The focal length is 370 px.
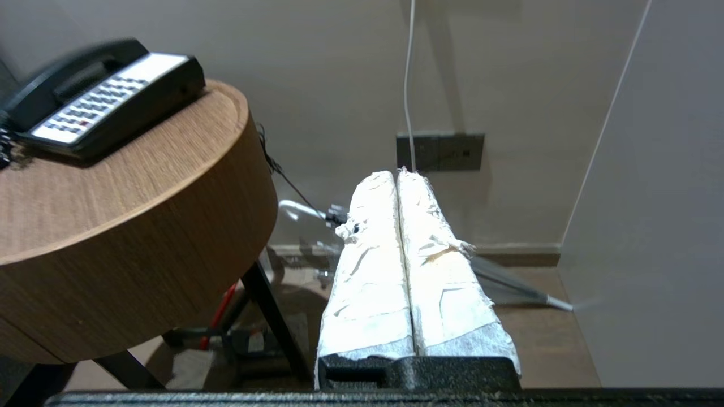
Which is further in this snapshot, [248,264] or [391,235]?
[248,264]

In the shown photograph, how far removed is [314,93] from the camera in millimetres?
692

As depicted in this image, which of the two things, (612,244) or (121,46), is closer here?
(121,46)

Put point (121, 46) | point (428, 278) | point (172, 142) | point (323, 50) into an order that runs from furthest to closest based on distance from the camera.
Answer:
point (323, 50) > point (121, 46) > point (172, 142) > point (428, 278)

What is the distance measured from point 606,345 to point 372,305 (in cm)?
83.7

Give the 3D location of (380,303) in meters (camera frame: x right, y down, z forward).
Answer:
(0.004, 0.020, 0.076)

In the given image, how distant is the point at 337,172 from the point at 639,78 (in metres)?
0.573

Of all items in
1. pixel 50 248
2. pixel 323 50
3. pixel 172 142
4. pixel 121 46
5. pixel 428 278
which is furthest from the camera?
pixel 323 50

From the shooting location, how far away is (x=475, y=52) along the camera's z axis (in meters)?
0.616

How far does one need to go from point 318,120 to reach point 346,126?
0.058m

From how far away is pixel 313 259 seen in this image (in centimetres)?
104.3

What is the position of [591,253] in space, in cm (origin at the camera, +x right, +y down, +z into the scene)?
(48.2, 9.9, 75.7)

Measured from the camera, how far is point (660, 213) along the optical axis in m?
0.532

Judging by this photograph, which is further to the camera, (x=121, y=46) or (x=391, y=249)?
(x=121, y=46)

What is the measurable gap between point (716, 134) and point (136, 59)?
0.760 meters

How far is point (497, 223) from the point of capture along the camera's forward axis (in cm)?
89.5

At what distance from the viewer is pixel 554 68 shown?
622 mm

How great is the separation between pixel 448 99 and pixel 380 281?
0.655 m

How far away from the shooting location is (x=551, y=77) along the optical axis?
635mm

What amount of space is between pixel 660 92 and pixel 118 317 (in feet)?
2.475

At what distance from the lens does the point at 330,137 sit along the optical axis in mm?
758

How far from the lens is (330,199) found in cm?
88.7

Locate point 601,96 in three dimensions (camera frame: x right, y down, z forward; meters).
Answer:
(0.432, -0.199, 0.650)
